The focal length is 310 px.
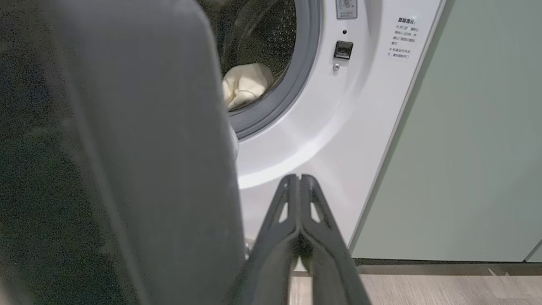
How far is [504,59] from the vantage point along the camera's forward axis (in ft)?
1.167

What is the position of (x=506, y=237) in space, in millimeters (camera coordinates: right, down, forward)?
(470, 173, 578)

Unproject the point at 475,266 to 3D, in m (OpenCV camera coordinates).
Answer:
(0.501, 0.281, 0.719)

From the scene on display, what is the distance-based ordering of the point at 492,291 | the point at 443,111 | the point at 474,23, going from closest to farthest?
the point at 474,23, the point at 443,111, the point at 492,291

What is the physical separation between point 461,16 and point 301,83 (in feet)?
0.669

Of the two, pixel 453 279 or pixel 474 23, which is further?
pixel 453 279

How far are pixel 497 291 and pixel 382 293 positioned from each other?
28.9 cm

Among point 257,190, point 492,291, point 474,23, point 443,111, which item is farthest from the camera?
point 492,291

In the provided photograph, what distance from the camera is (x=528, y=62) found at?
357 millimetres

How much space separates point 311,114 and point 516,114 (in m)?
0.294

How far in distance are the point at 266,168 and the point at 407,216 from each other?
0.267 meters

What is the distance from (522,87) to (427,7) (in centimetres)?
18.9

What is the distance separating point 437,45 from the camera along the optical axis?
0.348m

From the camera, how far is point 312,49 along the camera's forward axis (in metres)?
0.371

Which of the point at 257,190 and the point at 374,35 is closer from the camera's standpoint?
the point at 374,35

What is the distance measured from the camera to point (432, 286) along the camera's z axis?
66.3cm

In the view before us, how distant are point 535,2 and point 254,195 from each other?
1.479ft

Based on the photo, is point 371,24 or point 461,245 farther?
point 461,245

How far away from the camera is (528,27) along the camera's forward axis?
1.084 ft

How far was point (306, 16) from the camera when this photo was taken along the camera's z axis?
34.8 centimetres

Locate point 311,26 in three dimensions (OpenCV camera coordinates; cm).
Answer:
(4.7, -14.8, 35.6)

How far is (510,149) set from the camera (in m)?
0.442

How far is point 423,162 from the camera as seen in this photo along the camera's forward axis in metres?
0.457
